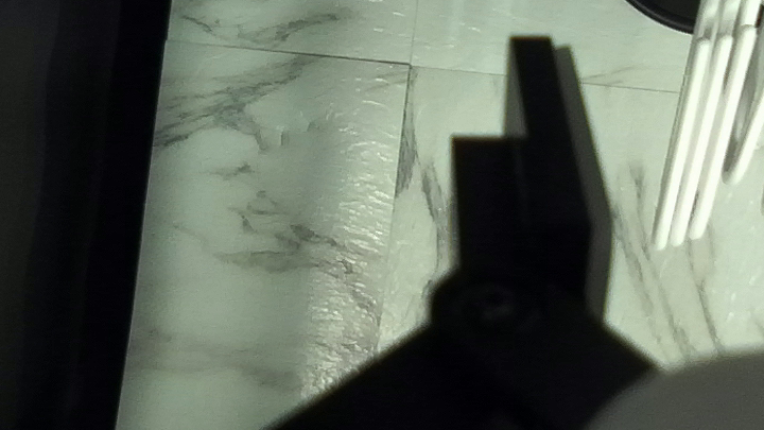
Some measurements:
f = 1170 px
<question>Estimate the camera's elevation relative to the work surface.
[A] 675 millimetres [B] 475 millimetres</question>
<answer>A</answer>
